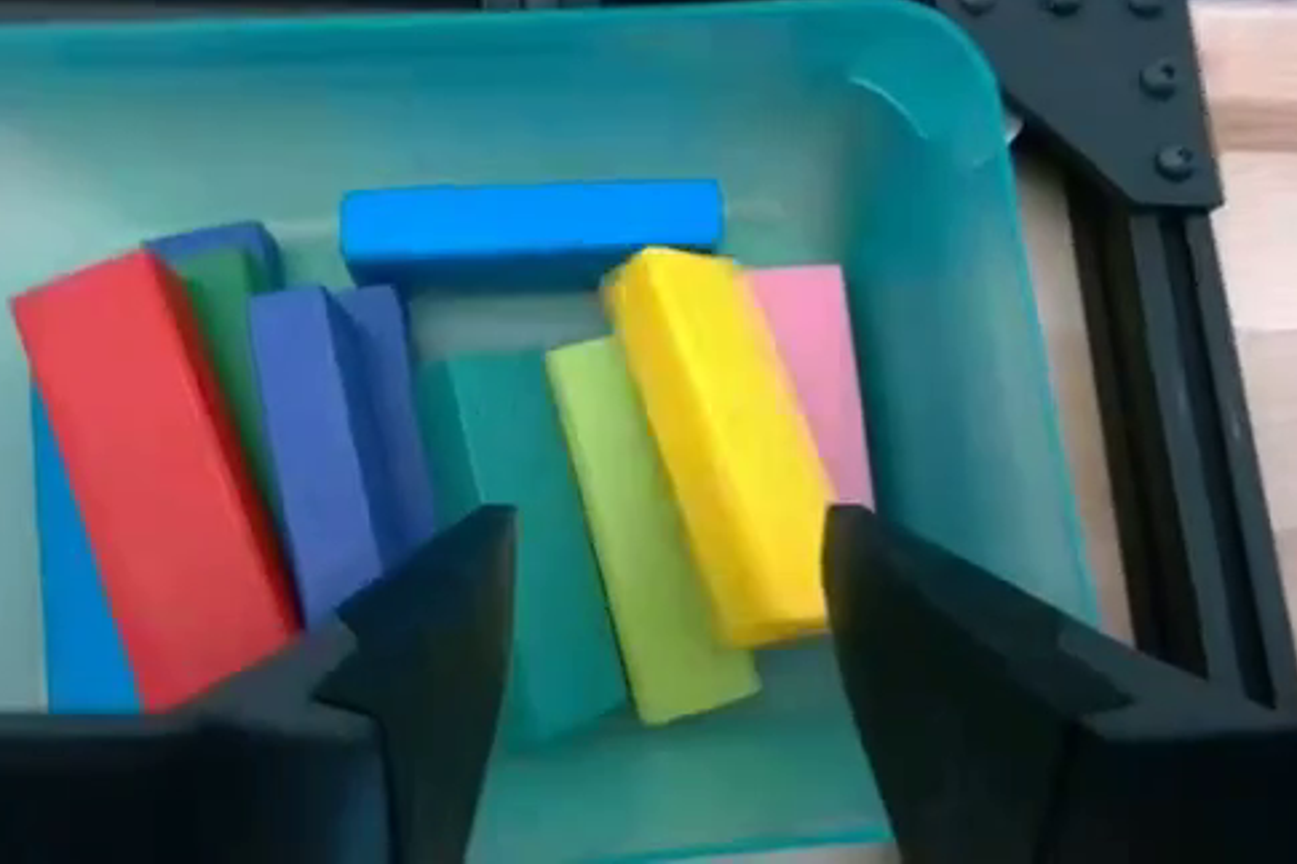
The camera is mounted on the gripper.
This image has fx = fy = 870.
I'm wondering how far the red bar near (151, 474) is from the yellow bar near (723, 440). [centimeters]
I get 9.6 centimetres.
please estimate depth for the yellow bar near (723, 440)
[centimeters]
The depth is 15.6 centimetres.
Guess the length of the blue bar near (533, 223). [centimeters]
Around 7.3 centimetres, longest side.
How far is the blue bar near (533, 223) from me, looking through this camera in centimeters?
It's 16.9 centimetres away.
